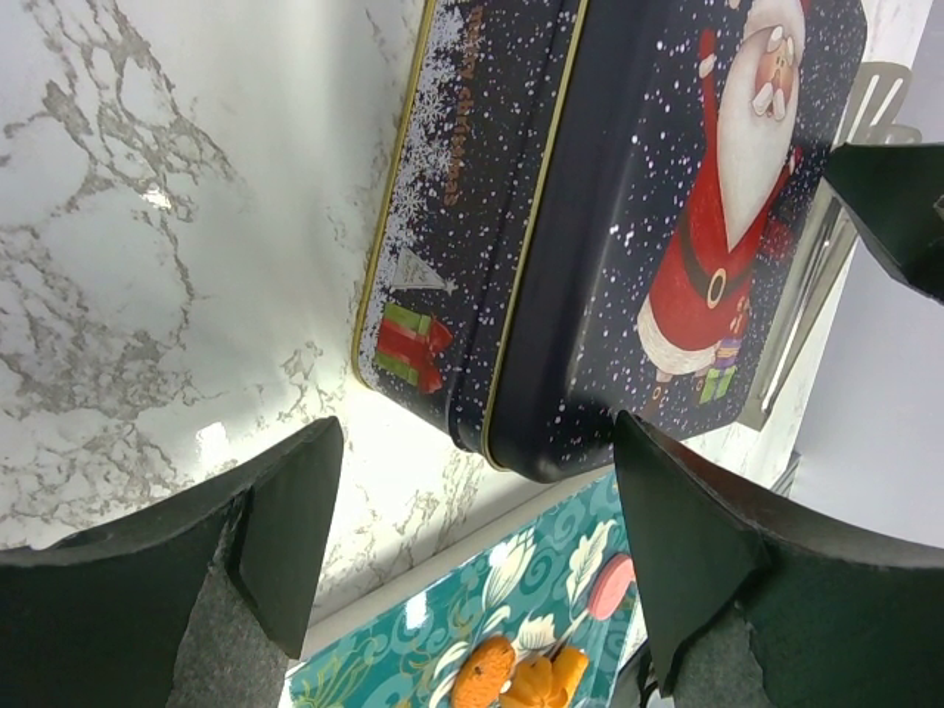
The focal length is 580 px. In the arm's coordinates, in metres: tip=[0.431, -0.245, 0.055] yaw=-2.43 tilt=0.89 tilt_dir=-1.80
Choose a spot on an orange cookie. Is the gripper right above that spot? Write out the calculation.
Orange cookie: pixel (494, 671)
Spot straight below the gripper: (473, 428)
Gap right in the picture ≈ 0.053 m
Gap up in the picture ≈ -0.177 m
Picture right, in the arm's axes = (cos(yaw), sin(yaw)) = (cos(-2.43), sin(-2.43)) = (-0.757, -0.653)
Picture up, in the arm's axes = (-sin(yaw), cos(yaw)) = (0.653, -0.757)
Move = gap right * picture right + gap up * picture up = 0.053 * (-0.757, -0.653) + (-0.177) * (0.653, -0.757) = (-0.156, 0.099) m
New position = tip + move = (0.431, -0.245) + (-0.156, 0.099) = (0.275, -0.146) m
Distance to move = sqrt((-0.156)^2 + 0.099^2) = 0.185 m
Lined up (within 0.02 m)? 0.185 >= 0.02, so no
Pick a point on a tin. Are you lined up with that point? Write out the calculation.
Tin: pixel (620, 221)
Spot straight below the gripper: (473, 428)
Gap right in the picture ≈ 0.019 m
Gap up in the picture ≈ 0.054 m
Picture right, in the arm's axes = (cos(yaw), sin(yaw)) = (cos(-2.43), sin(-2.43)) = (-0.757, -0.653)
Picture up, in the arm's axes = (-sin(yaw), cos(yaw)) = (0.653, -0.757)
Move = gap right * picture right + gap up * picture up = 0.019 * (-0.757, -0.653) + 0.054 * (0.653, -0.757) = (0.021, -0.053) m
New position = tip + move = (0.431, -0.245) + (0.021, -0.053) = (0.452, -0.298) m
Distance to move = sqrt(0.021^2 + (-0.053)^2) = 0.057 m
Lined up (within 0.02 m)? 0.057 >= 0.02, so no
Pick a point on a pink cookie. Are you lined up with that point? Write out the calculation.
Pink cookie: pixel (608, 583)
Spot straight below the gripper: (473, 428)
Gap right in the picture ≈ 0.163 m
Gap up in the picture ≈ -0.200 m
Picture right, in the arm's axes = (cos(yaw), sin(yaw)) = (cos(-2.43), sin(-2.43)) = (-0.757, -0.653)
Picture up, in the arm's axes = (-sin(yaw), cos(yaw)) = (0.653, -0.757)
Move = gap right * picture right + gap up * picture up = 0.163 * (-0.757, -0.653) + (-0.200) * (0.653, -0.757) = (-0.254, 0.045) m
New position = tip + move = (0.431, -0.245) + (-0.254, 0.045) = (0.177, -0.200) m
Distance to move = sqrt((-0.254)^2 + 0.045^2) = 0.258 m
Lined up (within 0.02 m)? 0.258 >= 0.02, so no
